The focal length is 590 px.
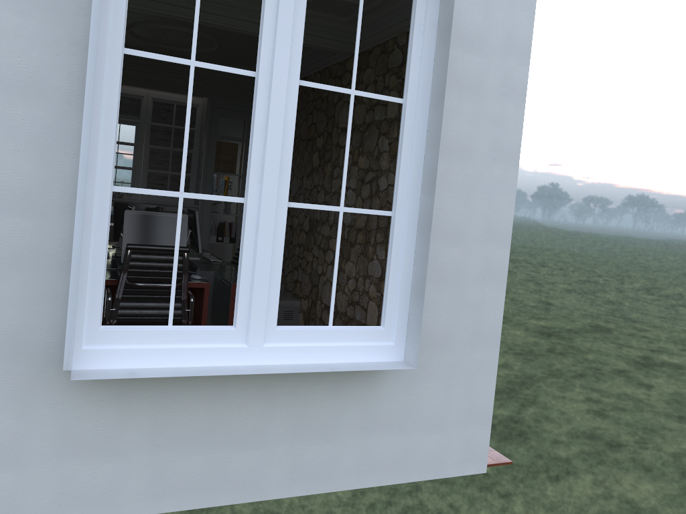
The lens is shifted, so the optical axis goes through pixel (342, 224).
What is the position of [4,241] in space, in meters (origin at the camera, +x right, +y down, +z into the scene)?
(-1.32, 0.07, 2.31)

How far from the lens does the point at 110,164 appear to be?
2333 mm

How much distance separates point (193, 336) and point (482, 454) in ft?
6.03

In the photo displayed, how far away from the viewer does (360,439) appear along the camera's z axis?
3020mm

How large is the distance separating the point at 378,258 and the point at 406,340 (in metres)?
1.79

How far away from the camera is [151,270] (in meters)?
4.08

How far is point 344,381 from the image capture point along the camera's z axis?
9.70ft

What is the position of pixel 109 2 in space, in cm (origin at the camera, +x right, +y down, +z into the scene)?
(-90, -85, 227)

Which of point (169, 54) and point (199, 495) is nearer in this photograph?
point (199, 495)

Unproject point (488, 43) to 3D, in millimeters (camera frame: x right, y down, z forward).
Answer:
(773, -960, 3161)

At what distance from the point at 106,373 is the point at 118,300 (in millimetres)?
1858

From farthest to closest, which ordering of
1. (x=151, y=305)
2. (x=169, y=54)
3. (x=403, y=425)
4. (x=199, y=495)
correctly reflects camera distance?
1. (x=169, y=54)
2. (x=151, y=305)
3. (x=403, y=425)
4. (x=199, y=495)

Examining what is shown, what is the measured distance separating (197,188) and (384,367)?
19.4ft

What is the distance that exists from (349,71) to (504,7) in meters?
2.45

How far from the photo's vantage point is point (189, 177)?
8.31 m

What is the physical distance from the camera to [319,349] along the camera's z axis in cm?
274

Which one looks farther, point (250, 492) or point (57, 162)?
point (250, 492)

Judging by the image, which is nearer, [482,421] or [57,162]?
[57,162]

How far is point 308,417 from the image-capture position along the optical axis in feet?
9.49

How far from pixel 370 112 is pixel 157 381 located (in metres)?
3.11

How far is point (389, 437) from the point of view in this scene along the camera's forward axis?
3.09 metres

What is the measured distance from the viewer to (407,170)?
288 cm

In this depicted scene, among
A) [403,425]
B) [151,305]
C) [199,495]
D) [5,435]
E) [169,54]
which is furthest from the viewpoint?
[169,54]
